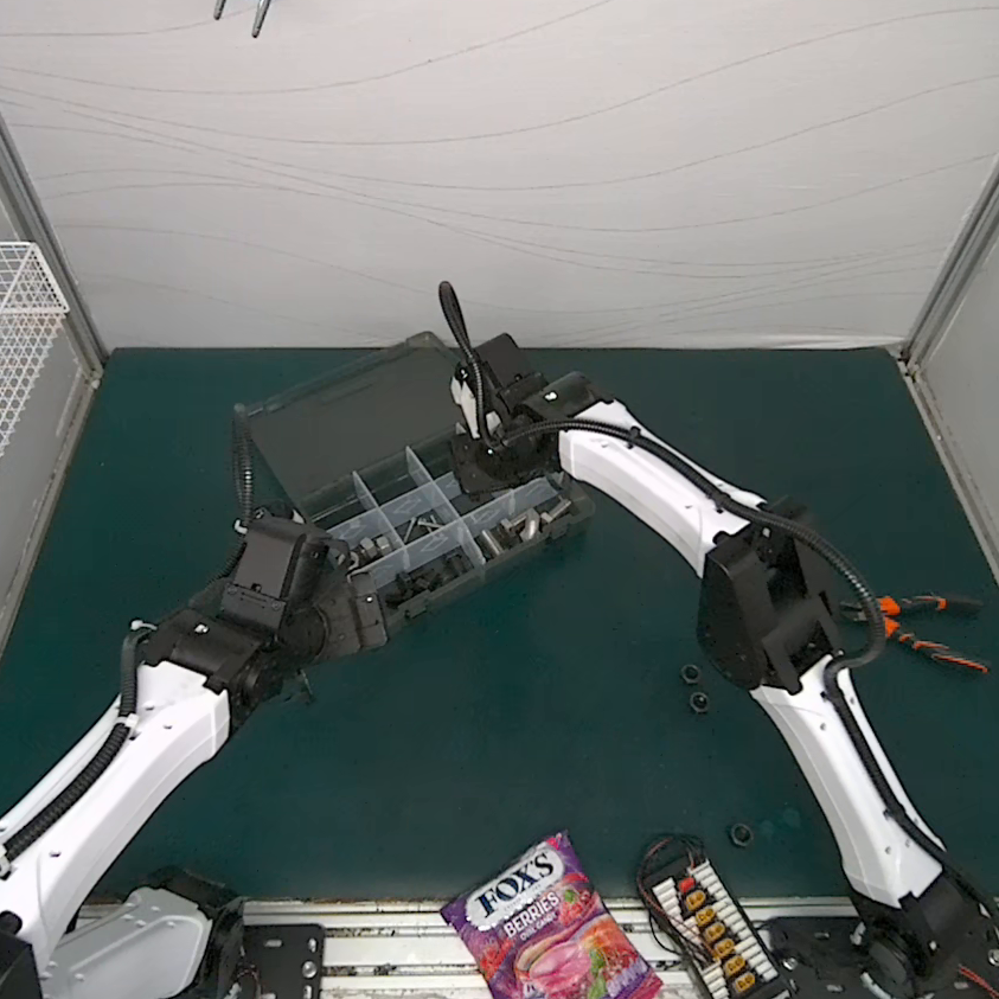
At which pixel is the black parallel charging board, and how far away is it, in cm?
(680, 892), 77.8 cm
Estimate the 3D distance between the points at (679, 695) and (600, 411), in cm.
35.6
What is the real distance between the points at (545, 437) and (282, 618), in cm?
27.5
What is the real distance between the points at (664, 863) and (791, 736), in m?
0.229
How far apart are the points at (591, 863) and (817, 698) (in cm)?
29.3
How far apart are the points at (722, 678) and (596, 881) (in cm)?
26.6
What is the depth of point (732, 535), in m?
0.634
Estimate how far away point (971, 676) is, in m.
0.931
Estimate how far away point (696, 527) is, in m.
0.647
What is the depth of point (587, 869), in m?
0.802
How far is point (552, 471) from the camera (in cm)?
75.7
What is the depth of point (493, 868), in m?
0.793
